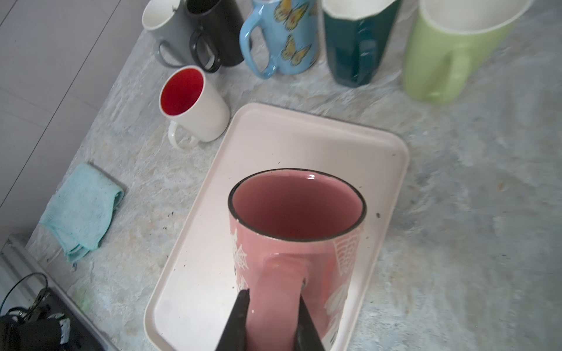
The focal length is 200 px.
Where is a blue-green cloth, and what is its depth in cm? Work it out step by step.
Pixel: (77, 216)
Edges: (59, 242), (109, 179)
Size in pixels = sqrt((109 - 59)^2 + (242 - 179)^2) = 80 px
Actual size: about 16.0 cm
Distance from the camera = focal length * actual size / size in pixels = 200 * 16.0 / 80 = 40.0 cm
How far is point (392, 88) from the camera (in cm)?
28.5
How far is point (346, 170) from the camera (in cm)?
27.3
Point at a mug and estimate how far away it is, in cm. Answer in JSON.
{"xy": [303, 268], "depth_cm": 8.9}
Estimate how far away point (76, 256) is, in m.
0.38
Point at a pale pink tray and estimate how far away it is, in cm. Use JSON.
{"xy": [274, 137], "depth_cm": 32.1}
